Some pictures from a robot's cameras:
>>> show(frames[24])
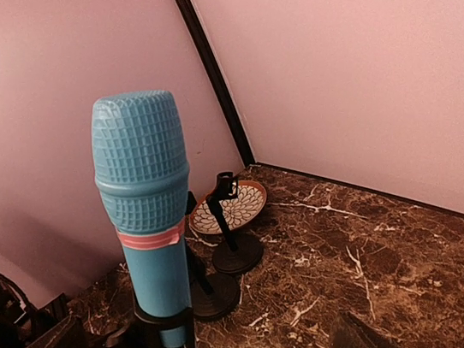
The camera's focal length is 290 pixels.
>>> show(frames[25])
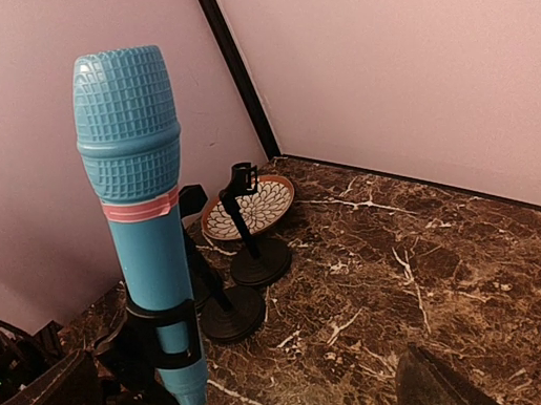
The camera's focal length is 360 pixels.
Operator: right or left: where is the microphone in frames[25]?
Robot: left
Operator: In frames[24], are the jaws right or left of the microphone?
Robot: right
